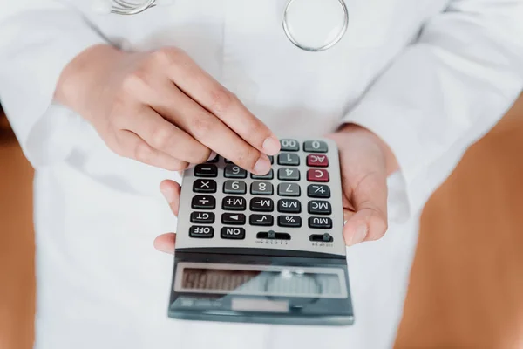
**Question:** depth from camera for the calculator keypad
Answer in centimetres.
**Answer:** 49.3

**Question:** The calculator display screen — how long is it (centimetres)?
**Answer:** 9.6

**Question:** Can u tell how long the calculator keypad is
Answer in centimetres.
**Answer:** 9.8

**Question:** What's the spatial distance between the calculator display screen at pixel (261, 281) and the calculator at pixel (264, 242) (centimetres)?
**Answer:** 2.5

